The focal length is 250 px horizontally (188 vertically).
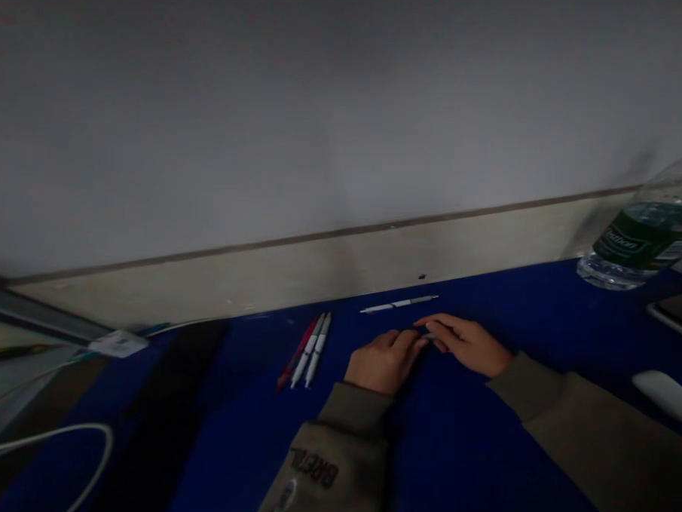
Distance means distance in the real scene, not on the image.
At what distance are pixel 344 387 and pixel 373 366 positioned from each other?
0.154 feet

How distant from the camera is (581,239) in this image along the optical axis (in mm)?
378

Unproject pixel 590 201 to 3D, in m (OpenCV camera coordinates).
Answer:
(0.406, -0.120, 0.317)

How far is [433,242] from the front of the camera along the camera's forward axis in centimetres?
38.9

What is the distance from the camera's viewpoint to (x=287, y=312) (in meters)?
0.50

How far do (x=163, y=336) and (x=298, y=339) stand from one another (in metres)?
0.26

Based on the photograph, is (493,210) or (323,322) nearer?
(493,210)

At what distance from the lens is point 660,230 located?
236mm

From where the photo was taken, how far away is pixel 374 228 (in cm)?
36.9

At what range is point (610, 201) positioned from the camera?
0.31 metres

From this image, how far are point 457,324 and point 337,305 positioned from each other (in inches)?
9.43

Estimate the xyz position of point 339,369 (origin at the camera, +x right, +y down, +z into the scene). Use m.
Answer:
(0.001, 0.219, 0.373)

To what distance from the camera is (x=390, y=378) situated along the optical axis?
0.29 m

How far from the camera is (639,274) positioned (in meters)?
0.32

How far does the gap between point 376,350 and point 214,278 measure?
0.30m

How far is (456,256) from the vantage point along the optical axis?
41.5 centimetres

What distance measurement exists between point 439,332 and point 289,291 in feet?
0.90

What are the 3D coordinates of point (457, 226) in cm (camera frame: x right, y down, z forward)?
(18.6, -6.3, 36.2)

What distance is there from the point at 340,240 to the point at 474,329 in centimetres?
25.3
